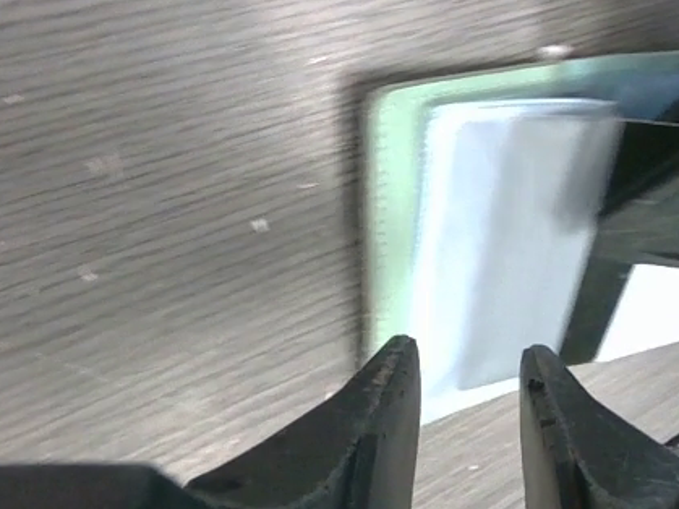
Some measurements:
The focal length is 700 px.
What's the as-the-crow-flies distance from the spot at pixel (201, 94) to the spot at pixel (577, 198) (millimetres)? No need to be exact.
100
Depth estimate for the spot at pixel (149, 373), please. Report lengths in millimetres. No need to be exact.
162
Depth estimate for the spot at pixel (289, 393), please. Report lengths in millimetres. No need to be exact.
182
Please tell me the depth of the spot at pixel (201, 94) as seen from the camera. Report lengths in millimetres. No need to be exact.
140
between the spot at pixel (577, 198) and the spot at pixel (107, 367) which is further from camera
spot at pixel (577, 198)
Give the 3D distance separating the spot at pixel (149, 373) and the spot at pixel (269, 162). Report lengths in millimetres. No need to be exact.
53
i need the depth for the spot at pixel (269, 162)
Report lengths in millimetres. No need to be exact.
152
